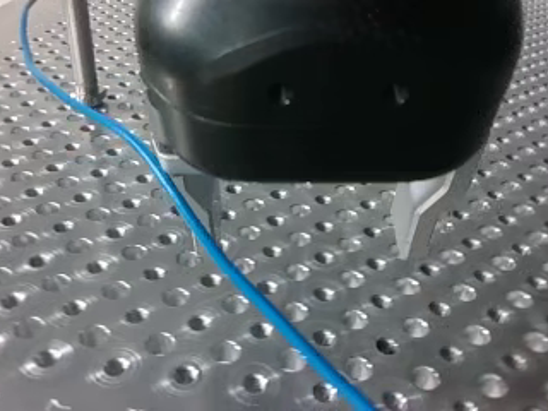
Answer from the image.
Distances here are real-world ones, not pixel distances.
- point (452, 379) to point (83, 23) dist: 233 millimetres
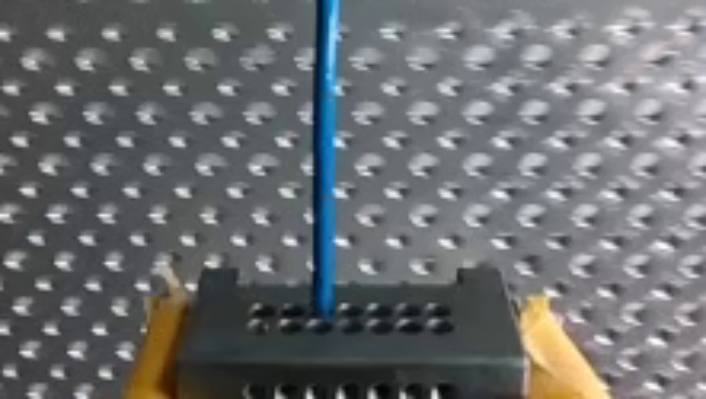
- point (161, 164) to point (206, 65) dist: 43 millimetres
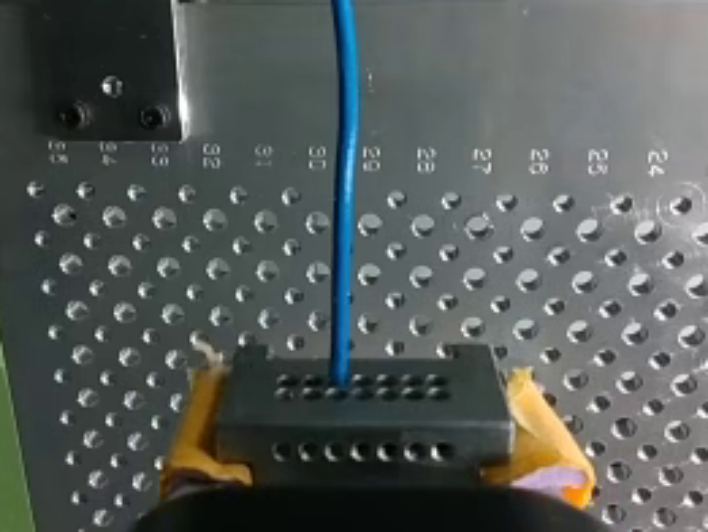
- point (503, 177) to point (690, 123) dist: 65 millimetres
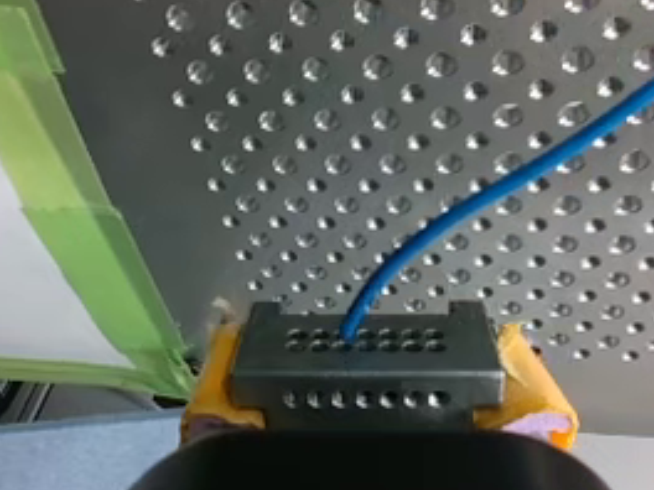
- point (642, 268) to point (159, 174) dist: 189 millimetres
